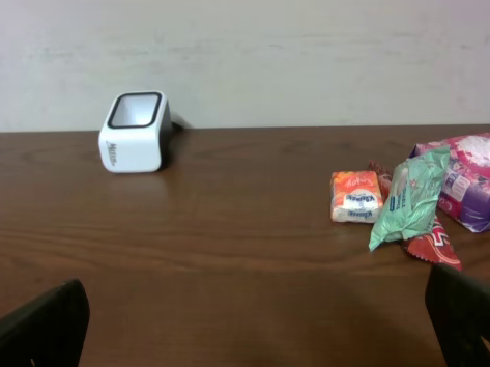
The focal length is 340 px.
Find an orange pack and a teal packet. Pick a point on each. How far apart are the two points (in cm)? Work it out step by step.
Orange pack: pixel (357, 202), depth ≈ 36.3 cm
Teal packet: pixel (403, 222), depth ≈ 31.3 cm
Offset in the image plane ≈ 3.0 cm
Depth offset = 36.3 - 31.3 = 5.0 cm
Straight-line distance = √(offset in the image plane² + depth offset²) = √(3.0² + 5.0²) = 5.8 cm
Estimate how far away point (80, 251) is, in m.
0.357
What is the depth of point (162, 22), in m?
0.536
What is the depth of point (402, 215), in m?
0.315
